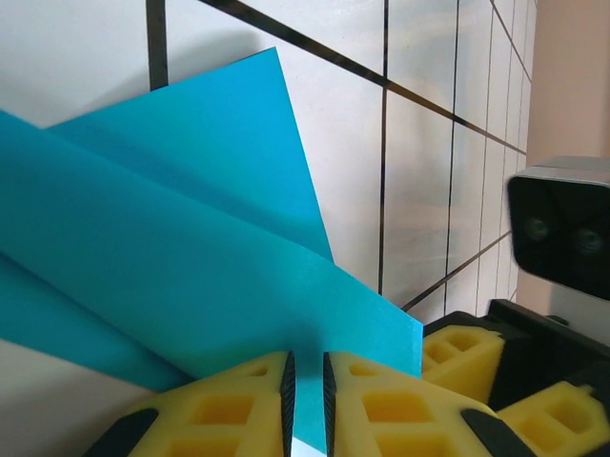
hand move to the paper @ column 191, row 238 = Left: 24 mm / up: 37 mm / back: 2 mm
